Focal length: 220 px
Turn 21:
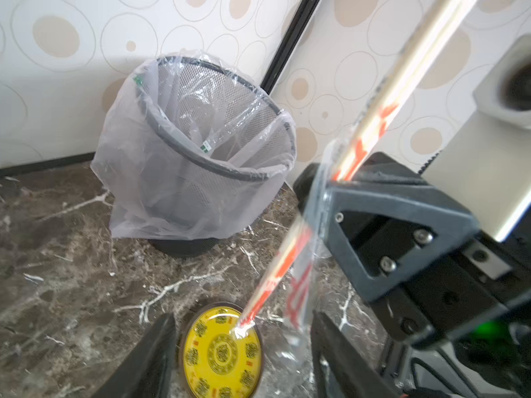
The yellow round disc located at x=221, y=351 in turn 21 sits 37.9 centimetres from the camera.
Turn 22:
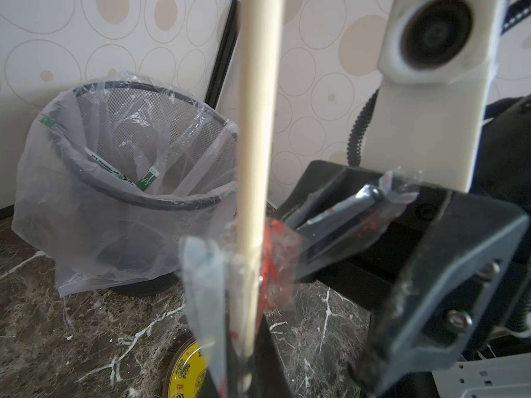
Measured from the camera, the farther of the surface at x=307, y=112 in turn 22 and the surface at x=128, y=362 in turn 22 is the surface at x=307, y=112 in turn 22.
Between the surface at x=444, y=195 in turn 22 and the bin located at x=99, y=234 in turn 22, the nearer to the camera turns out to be the surface at x=444, y=195 in turn 22.
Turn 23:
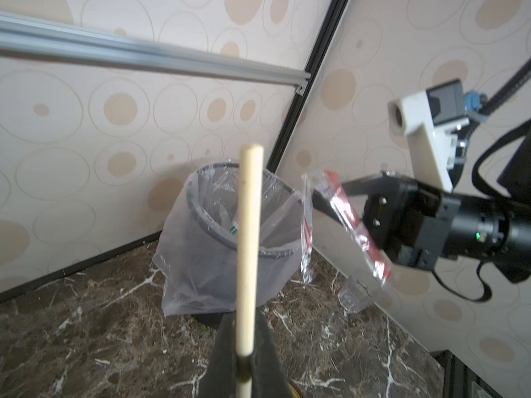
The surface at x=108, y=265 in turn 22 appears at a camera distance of 24.2 centimetres.
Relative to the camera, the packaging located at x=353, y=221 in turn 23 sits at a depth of 22.7 centimetres.
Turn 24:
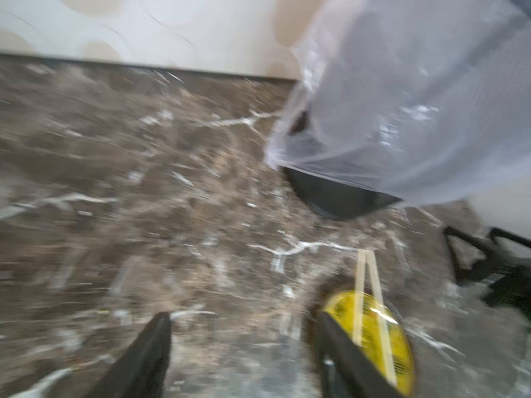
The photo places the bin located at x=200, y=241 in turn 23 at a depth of 31.8 centimetres.
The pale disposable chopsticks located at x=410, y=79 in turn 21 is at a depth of 8.0 centimetres.
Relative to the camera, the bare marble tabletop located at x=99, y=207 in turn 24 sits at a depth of 24.1 centimetres.
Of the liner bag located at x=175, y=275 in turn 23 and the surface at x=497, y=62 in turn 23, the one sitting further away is the surface at x=497, y=62 in turn 23.
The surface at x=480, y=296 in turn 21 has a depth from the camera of 11.5 centimetres.
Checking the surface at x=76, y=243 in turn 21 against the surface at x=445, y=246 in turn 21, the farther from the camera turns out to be the surface at x=76, y=243 in turn 21.
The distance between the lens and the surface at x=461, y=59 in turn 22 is 8.8 centimetres.
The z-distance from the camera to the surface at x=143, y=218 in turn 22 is 21.3 centimetres.
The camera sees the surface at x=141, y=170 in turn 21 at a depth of 25.0 centimetres.
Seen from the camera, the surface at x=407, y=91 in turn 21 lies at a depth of 8.3 centimetres.
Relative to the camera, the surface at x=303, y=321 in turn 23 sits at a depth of 57.3 centimetres.
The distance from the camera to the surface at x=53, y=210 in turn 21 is 35.8 centimetres.
